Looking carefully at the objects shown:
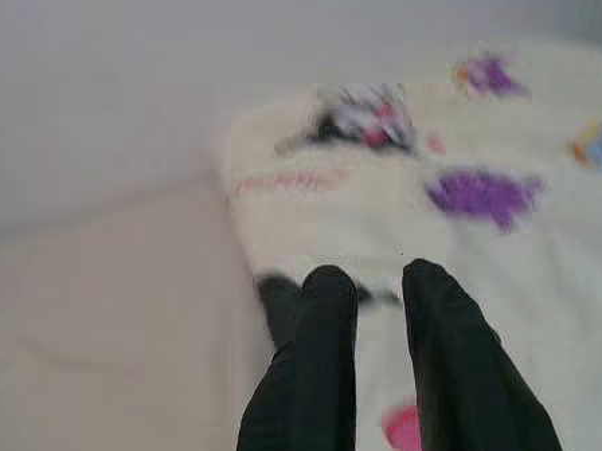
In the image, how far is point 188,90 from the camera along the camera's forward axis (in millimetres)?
858

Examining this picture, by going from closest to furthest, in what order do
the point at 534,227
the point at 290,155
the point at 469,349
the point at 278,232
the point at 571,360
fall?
the point at 469,349
the point at 571,360
the point at 534,227
the point at 278,232
the point at 290,155

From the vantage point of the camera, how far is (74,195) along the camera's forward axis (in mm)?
890

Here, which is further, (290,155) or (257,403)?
(290,155)

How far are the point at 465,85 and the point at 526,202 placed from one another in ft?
1.239

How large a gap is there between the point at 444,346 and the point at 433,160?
2.000 ft

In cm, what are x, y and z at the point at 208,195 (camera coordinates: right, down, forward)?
(-13.6, -4.4, 82.3)

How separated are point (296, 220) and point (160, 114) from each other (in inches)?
15.14

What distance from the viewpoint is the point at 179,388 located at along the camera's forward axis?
0.485m

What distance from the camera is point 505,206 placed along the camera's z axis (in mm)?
523

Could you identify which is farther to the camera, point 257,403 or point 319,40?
point 319,40

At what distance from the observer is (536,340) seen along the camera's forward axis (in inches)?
14.19

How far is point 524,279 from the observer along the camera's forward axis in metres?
0.423

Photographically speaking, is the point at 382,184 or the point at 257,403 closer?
the point at 257,403

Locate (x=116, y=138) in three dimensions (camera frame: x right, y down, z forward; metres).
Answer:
(-0.286, -0.134, 0.866)

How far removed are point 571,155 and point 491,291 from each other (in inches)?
10.45

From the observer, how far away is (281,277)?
49.5 centimetres

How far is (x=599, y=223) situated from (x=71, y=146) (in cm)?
73.5

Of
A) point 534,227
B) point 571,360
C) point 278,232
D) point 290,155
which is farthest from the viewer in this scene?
point 290,155

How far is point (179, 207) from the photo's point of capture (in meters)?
0.810

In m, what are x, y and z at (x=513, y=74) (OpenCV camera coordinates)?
(0.327, -0.232, 0.834)

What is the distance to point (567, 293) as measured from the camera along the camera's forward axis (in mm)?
399

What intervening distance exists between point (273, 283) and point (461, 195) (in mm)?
214
